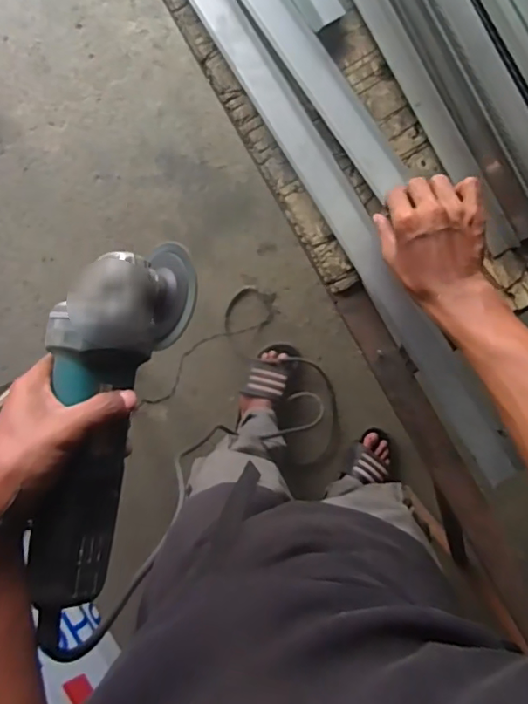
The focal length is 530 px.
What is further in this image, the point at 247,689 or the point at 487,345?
the point at 487,345

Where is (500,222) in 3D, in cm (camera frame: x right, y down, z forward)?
(24.9, -14.0, 57.3)

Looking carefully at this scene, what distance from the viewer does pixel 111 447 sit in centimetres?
39.9

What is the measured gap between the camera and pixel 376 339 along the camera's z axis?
23.54 inches

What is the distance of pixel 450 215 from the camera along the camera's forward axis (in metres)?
0.492

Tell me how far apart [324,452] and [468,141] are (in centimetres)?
93.8

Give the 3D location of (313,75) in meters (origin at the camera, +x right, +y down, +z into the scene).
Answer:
(0.053, -0.297, 0.549)

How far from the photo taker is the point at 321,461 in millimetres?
1371

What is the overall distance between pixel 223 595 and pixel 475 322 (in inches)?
11.81

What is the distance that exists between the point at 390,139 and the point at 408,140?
19mm

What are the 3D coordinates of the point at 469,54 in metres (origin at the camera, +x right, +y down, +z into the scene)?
(0.206, -0.301, 0.527)

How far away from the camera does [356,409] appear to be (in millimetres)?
1377

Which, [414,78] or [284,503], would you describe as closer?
[414,78]

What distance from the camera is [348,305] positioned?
594 millimetres

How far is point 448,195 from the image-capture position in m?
0.503

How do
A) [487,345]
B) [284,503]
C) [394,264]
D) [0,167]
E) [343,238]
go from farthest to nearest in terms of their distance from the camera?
[0,167] → [284,503] → [343,238] → [394,264] → [487,345]

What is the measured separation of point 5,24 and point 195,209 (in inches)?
26.37

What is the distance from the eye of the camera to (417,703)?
12.20 inches

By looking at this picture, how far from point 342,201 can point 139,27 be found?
102.6cm

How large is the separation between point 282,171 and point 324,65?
118 millimetres

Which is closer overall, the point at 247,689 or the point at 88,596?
the point at 247,689

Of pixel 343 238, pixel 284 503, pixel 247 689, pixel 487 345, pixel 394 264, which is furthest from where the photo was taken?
pixel 284 503

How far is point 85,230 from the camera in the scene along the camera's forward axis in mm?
1325
